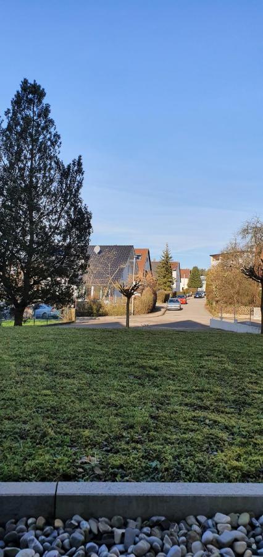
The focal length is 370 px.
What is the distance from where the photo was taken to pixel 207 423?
126 inches

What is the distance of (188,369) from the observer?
16.3 ft

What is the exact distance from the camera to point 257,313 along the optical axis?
79.6 feet

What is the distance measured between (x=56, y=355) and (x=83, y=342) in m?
1.16

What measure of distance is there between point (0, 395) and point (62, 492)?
198 cm

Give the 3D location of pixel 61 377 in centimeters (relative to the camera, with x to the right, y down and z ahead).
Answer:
(-82, 116, 438)

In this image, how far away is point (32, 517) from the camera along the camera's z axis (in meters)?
1.92

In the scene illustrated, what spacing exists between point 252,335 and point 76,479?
7.83 metres

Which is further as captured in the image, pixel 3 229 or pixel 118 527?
pixel 3 229

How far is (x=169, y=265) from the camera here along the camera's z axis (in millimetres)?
50781

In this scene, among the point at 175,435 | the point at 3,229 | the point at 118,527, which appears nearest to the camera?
the point at 118,527

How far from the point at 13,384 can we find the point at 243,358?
3.48m

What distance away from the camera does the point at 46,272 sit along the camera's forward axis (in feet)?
41.2

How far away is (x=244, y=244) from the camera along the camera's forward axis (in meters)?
27.0

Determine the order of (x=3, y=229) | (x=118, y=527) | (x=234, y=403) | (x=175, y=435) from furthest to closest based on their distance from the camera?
1. (x=3, y=229)
2. (x=234, y=403)
3. (x=175, y=435)
4. (x=118, y=527)

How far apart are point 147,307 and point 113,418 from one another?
26.2m

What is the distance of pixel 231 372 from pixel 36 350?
9.65 feet

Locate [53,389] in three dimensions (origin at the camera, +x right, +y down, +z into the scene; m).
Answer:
(-0.82, 1.17, 3.93)

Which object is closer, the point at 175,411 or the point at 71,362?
the point at 175,411

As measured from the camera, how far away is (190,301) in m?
52.5

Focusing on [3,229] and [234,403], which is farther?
[3,229]

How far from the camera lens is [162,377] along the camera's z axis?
14.8ft

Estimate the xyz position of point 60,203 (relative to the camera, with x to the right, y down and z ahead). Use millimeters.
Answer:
(-2432, -2559, 12836)
